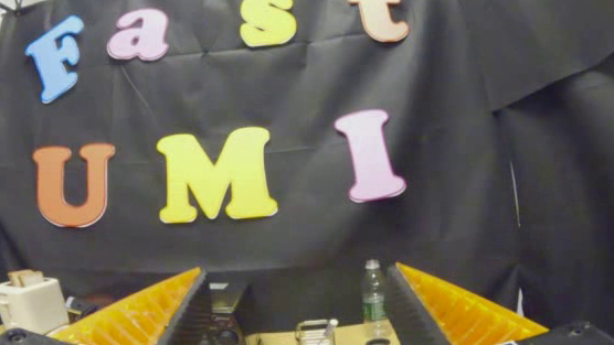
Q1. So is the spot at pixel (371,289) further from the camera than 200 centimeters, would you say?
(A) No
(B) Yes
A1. A

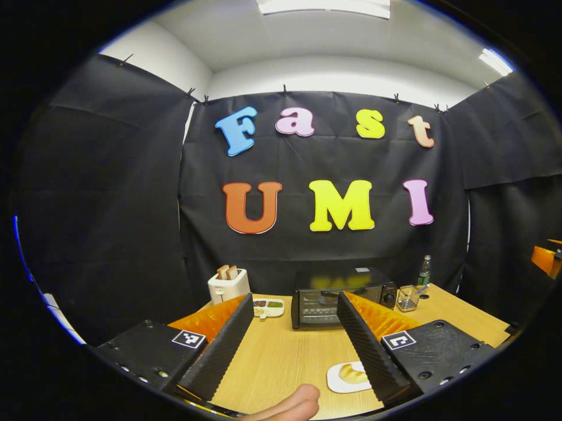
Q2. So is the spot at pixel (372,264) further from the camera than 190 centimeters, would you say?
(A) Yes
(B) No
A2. B

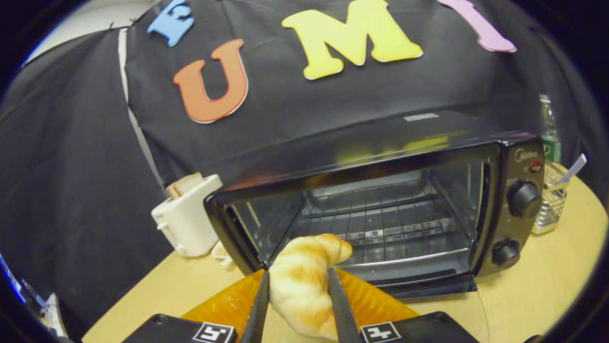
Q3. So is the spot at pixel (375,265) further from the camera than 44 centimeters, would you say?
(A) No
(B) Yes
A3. A

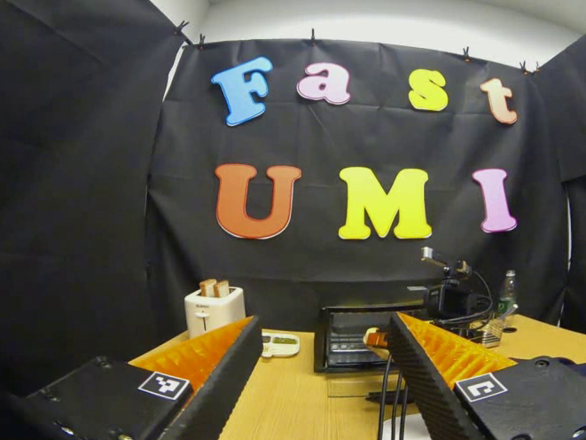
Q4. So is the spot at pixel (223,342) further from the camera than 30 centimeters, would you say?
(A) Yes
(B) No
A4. B

